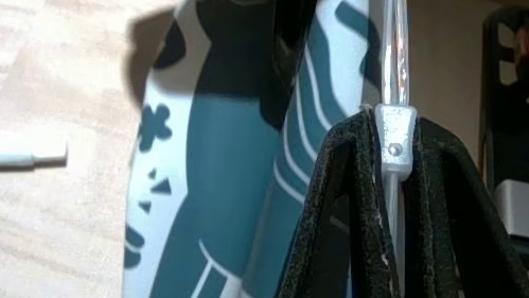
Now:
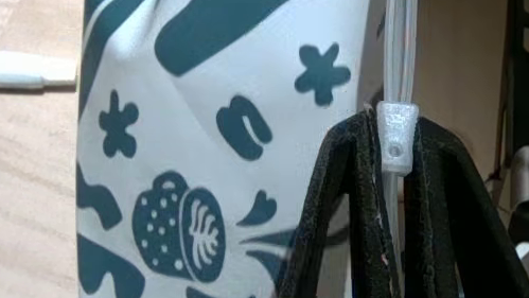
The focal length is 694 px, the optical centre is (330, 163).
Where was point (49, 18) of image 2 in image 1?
[36, 93]
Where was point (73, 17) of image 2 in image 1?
[60, 90]
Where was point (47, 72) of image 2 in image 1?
[37, 148]
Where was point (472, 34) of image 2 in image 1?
[450, 57]
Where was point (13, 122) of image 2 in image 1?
[5, 200]
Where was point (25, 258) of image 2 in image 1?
out of view
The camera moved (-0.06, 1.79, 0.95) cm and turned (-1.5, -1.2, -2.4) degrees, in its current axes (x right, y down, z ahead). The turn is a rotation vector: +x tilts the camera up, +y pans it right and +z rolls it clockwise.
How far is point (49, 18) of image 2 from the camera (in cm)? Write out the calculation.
Match in image 1: (36, 93)
Lens distortion: small
Corrected for the turn = (36, 93) rotated by (1.5, 1.2, 2.4) degrees = (56, 63)
Disparity in y = 63 − 18 = 45 px
Pixels from centre = 63 − 163 = -100 px
Depth = (focal length × move down − pixels from centre × move ahead) ÷ disparity = (694 × 1.79 − (-100) × 0.95) ÷ 45 = (1242.26 − (-95)) ÷ 45 = 1337.26 ÷ 45 = 29.7 cm
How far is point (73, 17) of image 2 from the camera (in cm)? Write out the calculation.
Match in image 1: (60, 90)
Lens distortion: small
Corrected for the turn = (60, 90) rotated by (1.5, 1.2, 2.4) degrees = (79, 61)
Disparity in y = 61 − 17 = 44 px
Pixels from centre = 61 − 163 = -102 px
Depth = (focal length × move down − pixels from centre × move ahead) ÷ disparity = (694 × 1.79 − (-102) × 0.95) ÷ 44 = (1242.26 − (-96.9)) ÷ 44 = 1339.16 ÷ 44 = 30.4 cm
